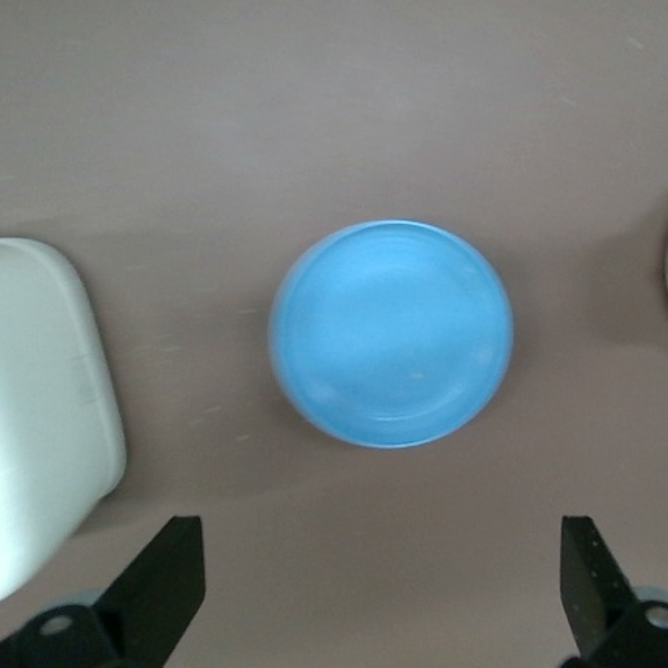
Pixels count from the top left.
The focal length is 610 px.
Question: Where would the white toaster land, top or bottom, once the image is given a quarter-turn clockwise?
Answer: Top

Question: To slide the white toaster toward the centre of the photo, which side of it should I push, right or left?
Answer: Left

